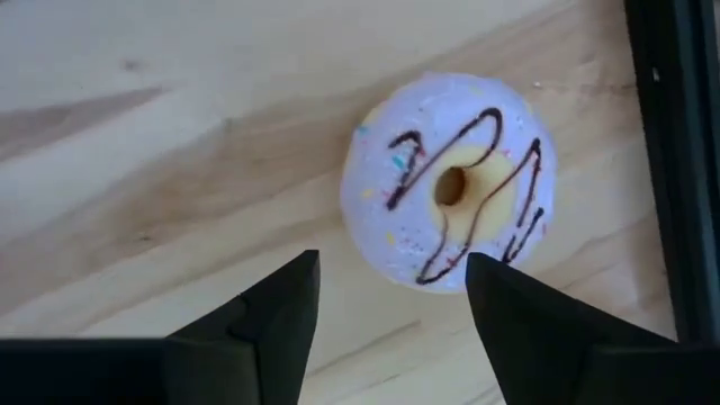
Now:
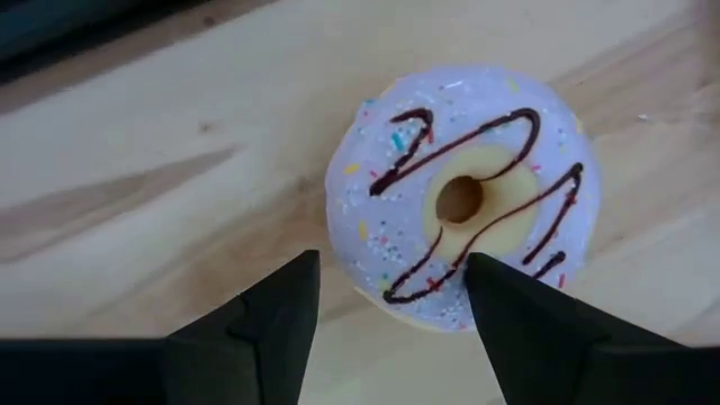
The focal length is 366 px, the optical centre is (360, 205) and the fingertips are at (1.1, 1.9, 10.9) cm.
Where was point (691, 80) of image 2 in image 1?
[576, 55]
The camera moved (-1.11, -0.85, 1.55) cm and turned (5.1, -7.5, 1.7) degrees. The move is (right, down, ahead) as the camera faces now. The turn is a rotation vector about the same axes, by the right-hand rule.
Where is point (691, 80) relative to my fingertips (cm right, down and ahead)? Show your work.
Match in image 1: (576, 55)
Lens distortion: small
Corrected for the turn = (576, 55) rotated by (-5.1, 7.5, -1.7) degrees = (633, 73)
Shift in x = 633 - 691 = -58 px
Pixels from centre = 633 - 360 = 273 px
Depth = (focal length * move right - pixels from centre * move ahead) / shift = (366 * (-1.11) - 273 * 1.55) / (-58) = (-406.26 - 423.15) / (-58) = -829.41 / (-58) = 14.3 cm
Right of the camera ≈ 13.1 cm
Down from the camera ≈ -4.9 cm
Offset = (right, down, depth) - fingertips = (13.1, -4.9, 14.3) - (1.1, 1.9, 10.9) = (12.0, -6.8, 3.4) cm
Would the fingertips close on that exact spot? no
